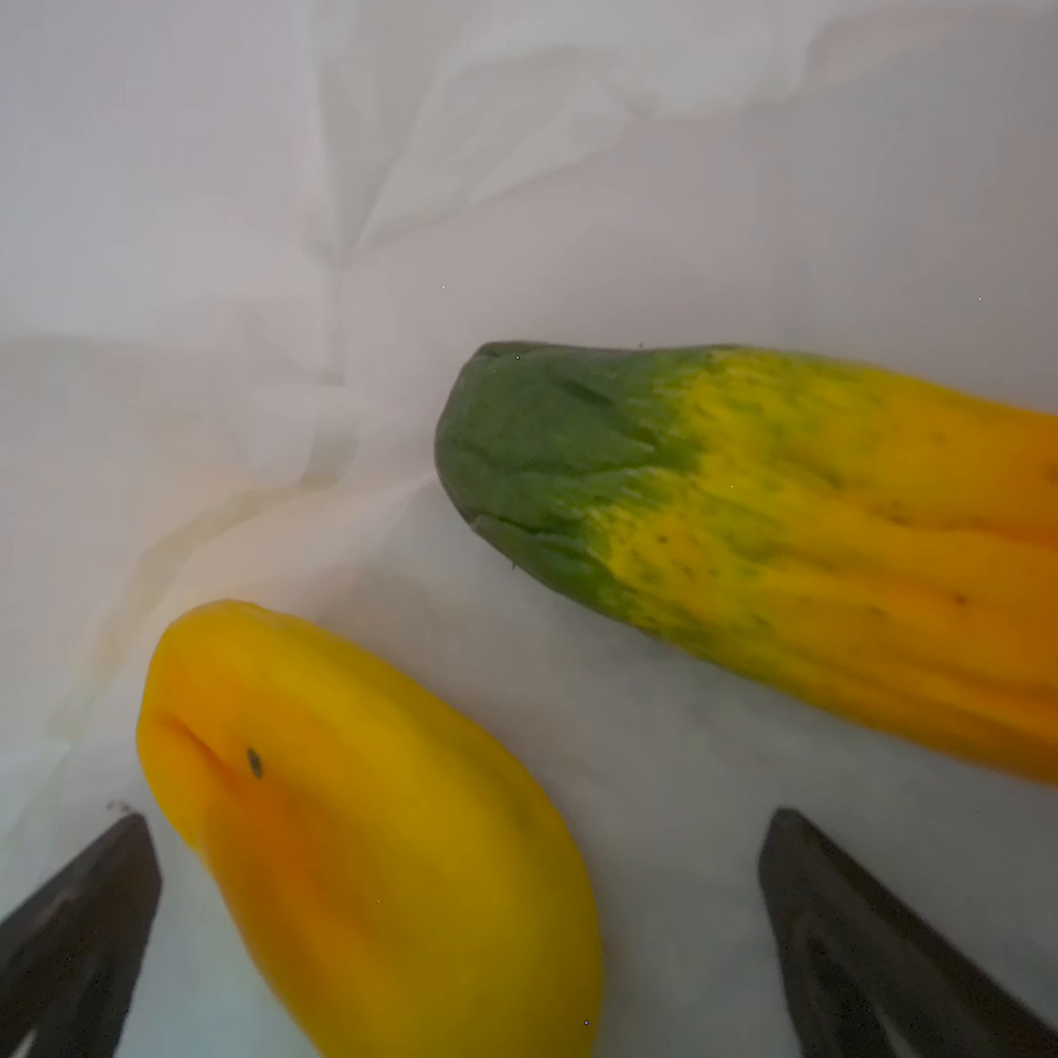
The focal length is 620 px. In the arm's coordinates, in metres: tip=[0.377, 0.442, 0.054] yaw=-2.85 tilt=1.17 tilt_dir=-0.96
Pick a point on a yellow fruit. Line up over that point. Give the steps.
Yellow fruit: pixel (378, 854)
Spot straight below the gripper: (451, 848)
Offset right in the picture ~ -0.012 m
Offset up in the picture ~ -0.001 m
Picture right, in the arm's axes = (cos(yaw), sin(yaw)) = (cos(-2.85), sin(-2.85)) = (-0.958, -0.287)
Picture up, in the arm's axes = (-sin(yaw), cos(yaw)) = (0.287, -0.958)
Move = offset right * picture right + offset up * picture up = -0.012 * (-0.958, -0.287) + (-0.001) * (0.287, -0.958) = (0.011, 0.004) m
Target = tip + move = (0.377, 0.442) + (0.011, 0.004) = (0.388, 0.446) m
Distance to move = sqrt(0.011**2 + 0.004**2) = 0.012 m
Lined up already (within 0.02 m)? 0.012 < 0.02, so yes
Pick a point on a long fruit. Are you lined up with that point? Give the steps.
Long fruit: pixel (900, 560)
Spot straight below the gripper: (451, 848)
Offset right in the picture ~ 0.069 m
Offset up in the picture ~ 0.028 m
Picture right, in the arm's axes = (cos(yaw), sin(yaw)) = (cos(-2.85), sin(-2.85)) = (-0.958, -0.287)
Picture up, in the arm's axes = (-sin(yaw), cos(yaw)) = (0.287, -0.958)
Move = offset right * picture right + offset up * picture up = 0.069 * (-0.958, -0.287) + 0.028 * (0.287, -0.958) = (-0.058, -0.047) m
Target = tip + move = (0.377, 0.442) + (-0.058, -0.047) = (0.319, 0.395) m
Distance to move = sqrt((-0.058)**2 + (-0.047)**2) = 0.075 m
Lined up (within 0.02 m)? 0.075 >= 0.02, so no
